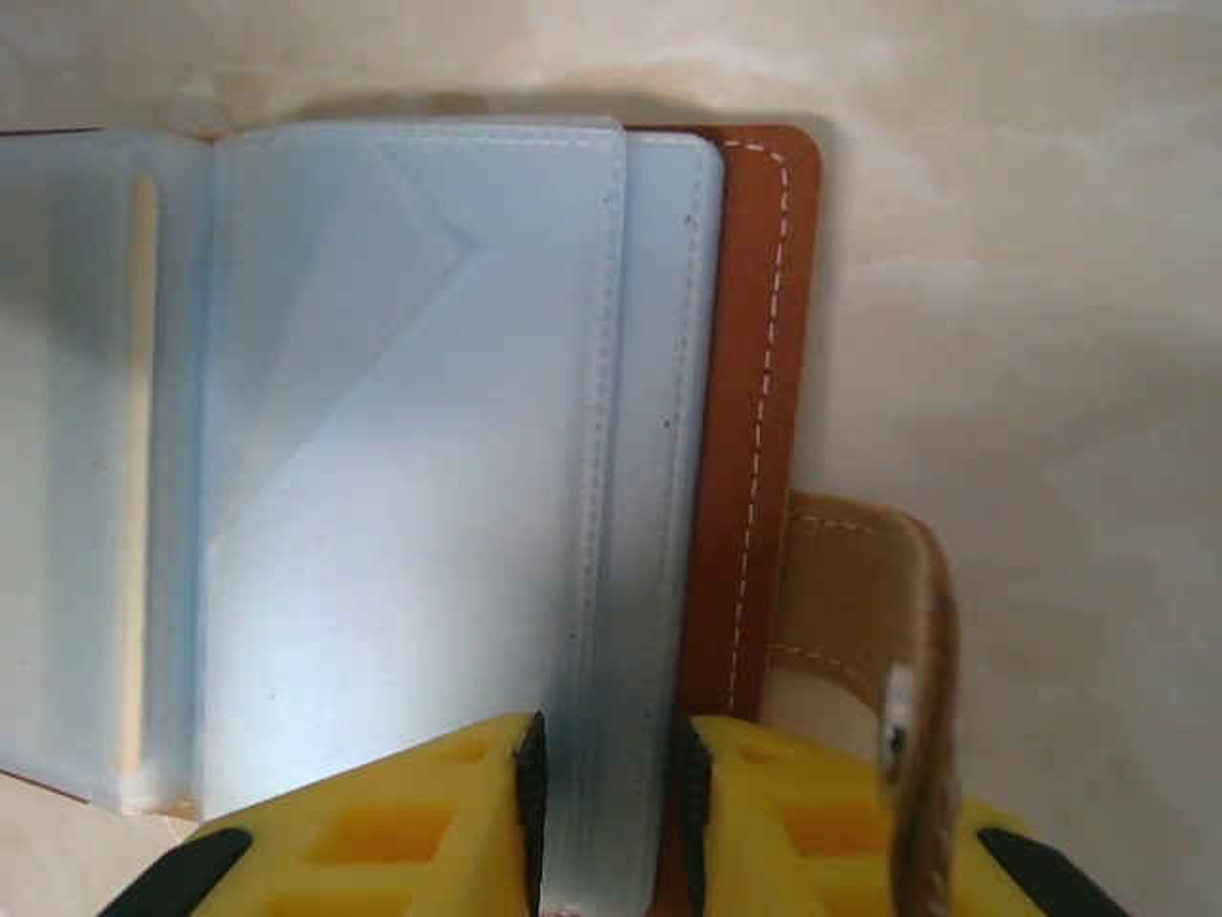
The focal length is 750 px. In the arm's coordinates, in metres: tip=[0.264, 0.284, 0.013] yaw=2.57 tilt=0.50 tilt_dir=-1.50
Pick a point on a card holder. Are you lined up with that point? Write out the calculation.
Card holder: pixel (753, 381)
Going straight down, the gripper lands at: (616, 750)
Gap right in the picture ≈ 0.017 m
Gap up in the picture ≈ 0.045 m
Picture right, in the arm's axes = (cos(yaw), sin(yaw)) = (cos(2.57), sin(2.57)) = (-0.841, 0.541)
Picture up, in the arm's axes = (-sin(yaw), cos(yaw)) = (-0.541, -0.841)
Move = gap right × picture right + gap up × picture up = 0.017 × (-0.841, 0.541) + 0.045 × (-0.541, -0.841) = (-0.039, -0.029) m
Goal = tip + move = (0.264, 0.284) + (-0.039, -0.029) = (0.225, 0.255) m
Distance to move = √((-0.039)² + (-0.029)²) = 0.049 m
Lined up (within 0.02 m)? 0.049 ≥ 0.02, so no
